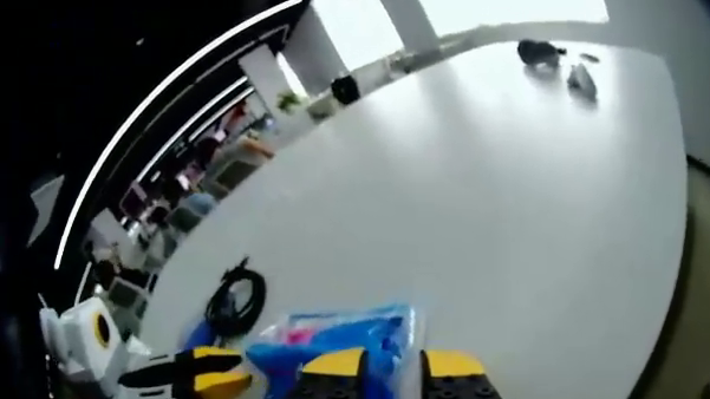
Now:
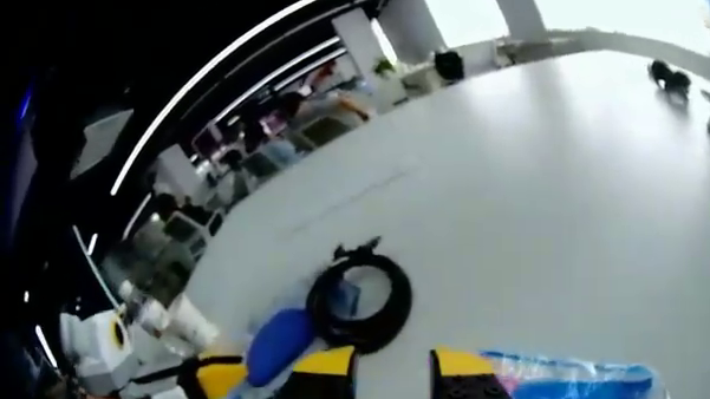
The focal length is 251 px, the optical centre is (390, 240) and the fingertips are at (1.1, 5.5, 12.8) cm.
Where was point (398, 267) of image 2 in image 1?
[262, 277]
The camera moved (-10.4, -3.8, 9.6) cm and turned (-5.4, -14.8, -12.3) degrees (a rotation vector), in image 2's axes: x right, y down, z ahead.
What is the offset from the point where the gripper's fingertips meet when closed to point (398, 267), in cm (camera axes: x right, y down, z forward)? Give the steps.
Match in image 1: (262, 277)
Lens distortion: too large to triangulate
Estimated depth ≈ 23.7 cm
Right of the camera = (x - centre x) · depth / focal length = (398 - 390) · 23.7 / 251 = 0.8 cm
Down from the camera = (y - centre y) · depth / focal length = (267 - 240) · 23.7 / 251 = 2.5 cm
From the fingertips = (right, down, depth) - fingertips = (0.8, 2.5, 23.7) - (1.1, 5.5, 12.8) = (-0.3, -3.0, 10.9) cm
Is that point where the fingertips would close? no
